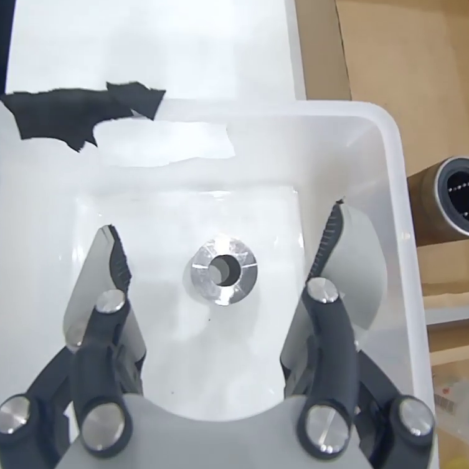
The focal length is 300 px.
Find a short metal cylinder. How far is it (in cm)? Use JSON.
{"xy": [445, 217], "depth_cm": 16.6}
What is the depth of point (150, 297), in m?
0.210
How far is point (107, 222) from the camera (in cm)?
21.5
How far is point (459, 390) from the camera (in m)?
0.188
